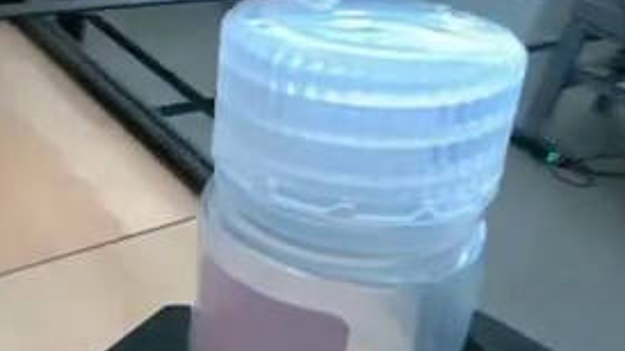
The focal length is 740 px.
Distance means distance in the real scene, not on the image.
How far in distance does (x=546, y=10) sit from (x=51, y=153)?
3863mm

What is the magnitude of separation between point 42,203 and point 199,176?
0.109 meters

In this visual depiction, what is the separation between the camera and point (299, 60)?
0.071 metres

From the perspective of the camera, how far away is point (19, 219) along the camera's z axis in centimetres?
44.7

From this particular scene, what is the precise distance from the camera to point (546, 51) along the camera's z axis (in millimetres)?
3654

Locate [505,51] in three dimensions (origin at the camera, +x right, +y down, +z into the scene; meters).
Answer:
(0.019, -0.013, 0.078)

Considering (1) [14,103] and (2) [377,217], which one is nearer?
(2) [377,217]

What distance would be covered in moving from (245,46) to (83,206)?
427mm

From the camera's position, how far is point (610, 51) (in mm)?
3093

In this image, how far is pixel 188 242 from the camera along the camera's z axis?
39.6cm

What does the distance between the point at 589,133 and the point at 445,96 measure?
313.4 cm

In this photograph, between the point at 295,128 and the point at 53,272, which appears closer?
the point at 295,128

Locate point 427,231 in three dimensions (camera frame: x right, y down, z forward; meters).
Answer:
(0.012, 0.006, 0.077)

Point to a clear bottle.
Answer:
(347, 267)

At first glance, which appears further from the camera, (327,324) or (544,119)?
(544,119)

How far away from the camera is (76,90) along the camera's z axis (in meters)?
0.604

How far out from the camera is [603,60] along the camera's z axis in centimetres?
310.1

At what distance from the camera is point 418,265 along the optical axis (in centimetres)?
7.8
